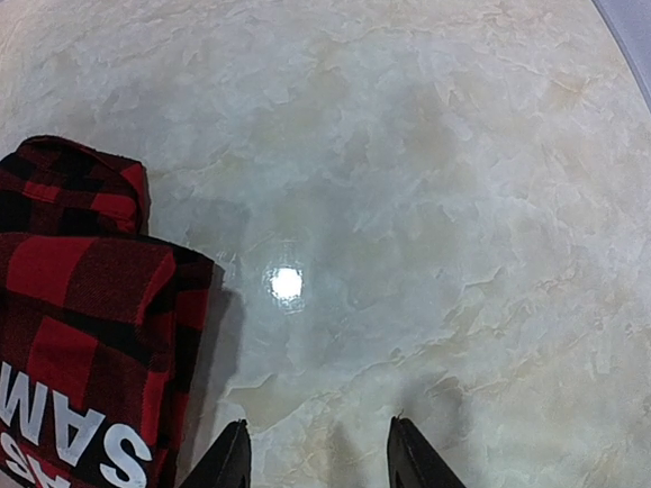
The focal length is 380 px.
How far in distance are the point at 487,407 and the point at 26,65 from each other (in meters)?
0.523

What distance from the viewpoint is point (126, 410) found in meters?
0.150

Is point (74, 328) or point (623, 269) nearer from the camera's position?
point (74, 328)

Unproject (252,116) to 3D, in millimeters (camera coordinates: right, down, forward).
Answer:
(-50, -89, 253)

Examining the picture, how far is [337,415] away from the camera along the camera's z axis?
20.0 centimetres

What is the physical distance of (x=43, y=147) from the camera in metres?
0.249

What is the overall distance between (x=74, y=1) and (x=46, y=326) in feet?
1.304

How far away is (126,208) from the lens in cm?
22.5

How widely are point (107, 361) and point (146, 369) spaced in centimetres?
2.4

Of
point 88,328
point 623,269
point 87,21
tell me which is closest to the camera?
point 88,328

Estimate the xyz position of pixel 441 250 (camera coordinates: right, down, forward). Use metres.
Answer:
(0.069, 0.004, 0.221)

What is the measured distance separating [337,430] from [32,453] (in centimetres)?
17.4

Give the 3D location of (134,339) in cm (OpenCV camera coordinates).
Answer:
(-8.7, 4.4, 15.7)

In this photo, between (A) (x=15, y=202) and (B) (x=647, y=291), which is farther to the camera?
(A) (x=15, y=202)

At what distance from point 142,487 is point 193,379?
75mm

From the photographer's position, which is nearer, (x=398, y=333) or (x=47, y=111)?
(x=398, y=333)

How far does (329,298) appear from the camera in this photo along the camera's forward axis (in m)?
0.218

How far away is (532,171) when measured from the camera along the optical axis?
0.757 feet

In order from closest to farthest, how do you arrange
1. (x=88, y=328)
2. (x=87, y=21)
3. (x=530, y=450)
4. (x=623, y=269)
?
(x=88, y=328)
(x=530, y=450)
(x=623, y=269)
(x=87, y=21)

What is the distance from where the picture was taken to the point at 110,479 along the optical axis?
0.144 m

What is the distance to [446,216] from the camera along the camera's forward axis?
22.6cm

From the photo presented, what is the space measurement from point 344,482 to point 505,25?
36.1 cm

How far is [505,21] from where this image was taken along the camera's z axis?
268 millimetres
